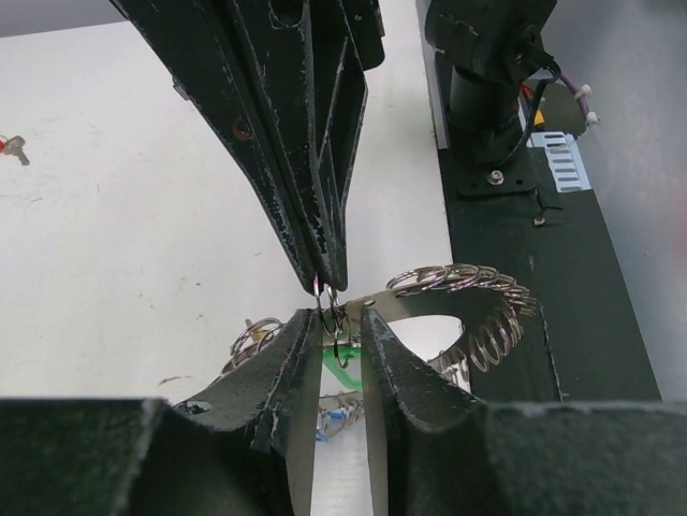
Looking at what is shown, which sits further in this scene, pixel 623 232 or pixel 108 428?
pixel 623 232

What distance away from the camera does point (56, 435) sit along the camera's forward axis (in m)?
0.032

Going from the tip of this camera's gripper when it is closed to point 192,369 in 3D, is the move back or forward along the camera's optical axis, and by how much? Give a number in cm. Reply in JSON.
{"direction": "forward", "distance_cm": 21.9}

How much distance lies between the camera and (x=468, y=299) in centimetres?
17.8

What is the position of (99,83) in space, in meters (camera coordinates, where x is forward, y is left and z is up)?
(0.563, 0.296, 0.212)

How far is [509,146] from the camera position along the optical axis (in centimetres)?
42.4

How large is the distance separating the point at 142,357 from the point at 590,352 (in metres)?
0.347

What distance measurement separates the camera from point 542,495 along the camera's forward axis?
0.030m

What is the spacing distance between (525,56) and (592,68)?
6.96 inches

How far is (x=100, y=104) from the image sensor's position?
54.3 centimetres

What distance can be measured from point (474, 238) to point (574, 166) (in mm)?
121

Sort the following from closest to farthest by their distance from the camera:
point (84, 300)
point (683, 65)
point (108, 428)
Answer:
point (108, 428) < point (84, 300) < point (683, 65)

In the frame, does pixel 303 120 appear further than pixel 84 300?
No

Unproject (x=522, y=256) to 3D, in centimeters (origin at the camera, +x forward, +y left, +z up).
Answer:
(37.8, -14.6, 0.1)

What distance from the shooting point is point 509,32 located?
1.106 ft

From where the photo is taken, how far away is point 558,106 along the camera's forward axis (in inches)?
18.01

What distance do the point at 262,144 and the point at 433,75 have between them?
1.395 feet

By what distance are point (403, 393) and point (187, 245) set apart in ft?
1.249

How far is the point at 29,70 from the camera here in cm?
59.6

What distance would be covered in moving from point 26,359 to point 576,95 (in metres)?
0.560

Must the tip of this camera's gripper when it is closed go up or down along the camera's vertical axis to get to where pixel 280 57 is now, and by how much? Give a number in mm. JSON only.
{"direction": "up", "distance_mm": 69}

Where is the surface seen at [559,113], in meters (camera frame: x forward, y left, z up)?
(0.453, -0.211, 0.141)

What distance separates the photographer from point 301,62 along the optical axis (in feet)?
0.379

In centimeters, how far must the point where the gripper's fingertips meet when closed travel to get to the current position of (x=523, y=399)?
23.1

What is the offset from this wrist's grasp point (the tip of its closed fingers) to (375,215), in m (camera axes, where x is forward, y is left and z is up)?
(0.268, -0.030, 0.057)

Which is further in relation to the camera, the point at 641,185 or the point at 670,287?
the point at 641,185

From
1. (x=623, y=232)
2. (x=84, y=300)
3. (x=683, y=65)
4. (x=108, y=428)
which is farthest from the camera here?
(x=683, y=65)
